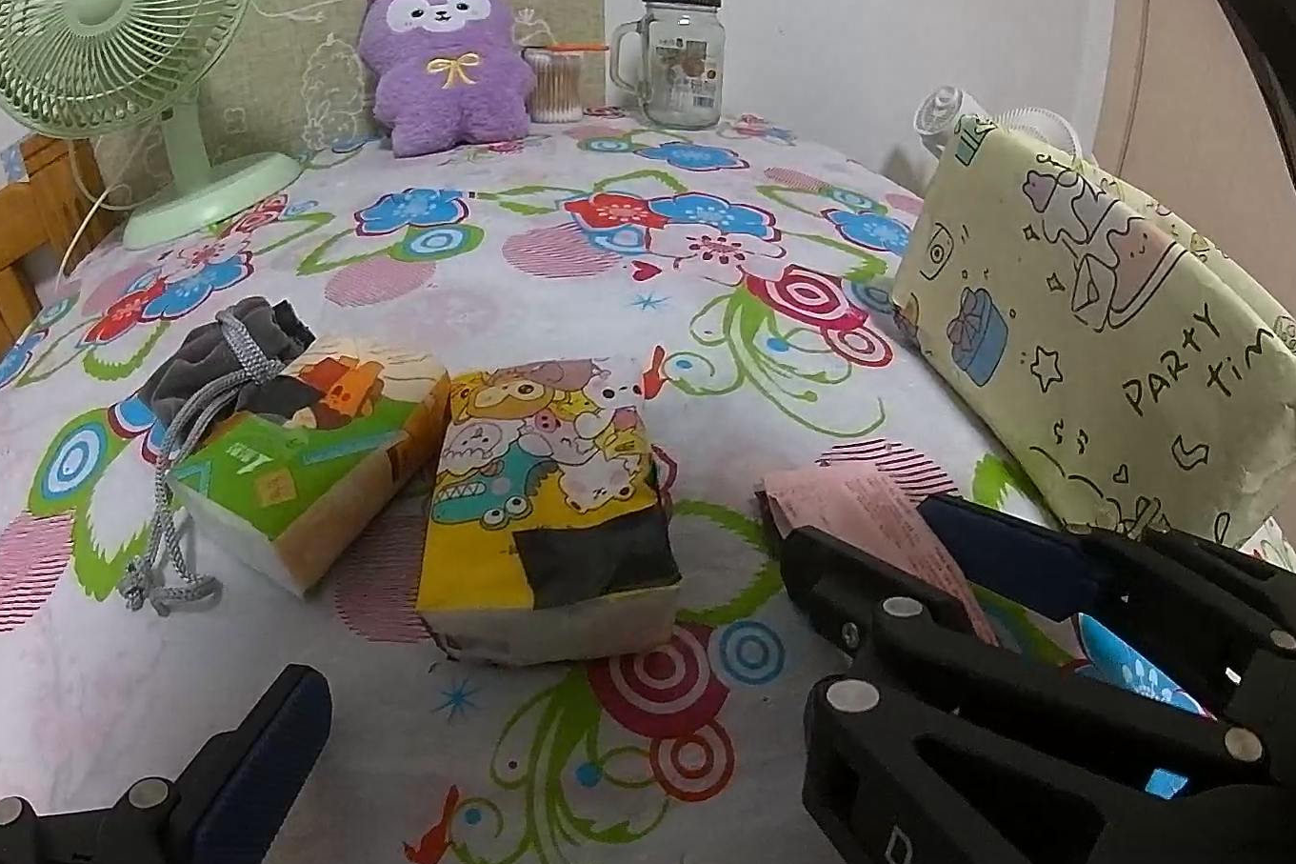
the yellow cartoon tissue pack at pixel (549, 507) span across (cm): 4.9
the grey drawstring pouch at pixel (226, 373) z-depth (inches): 6.3
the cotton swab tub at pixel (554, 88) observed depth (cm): 46.0
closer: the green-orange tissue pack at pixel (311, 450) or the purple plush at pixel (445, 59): green-orange tissue pack
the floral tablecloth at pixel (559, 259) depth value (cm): 25.7
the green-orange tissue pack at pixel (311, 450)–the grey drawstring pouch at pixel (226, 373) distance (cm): 5.1
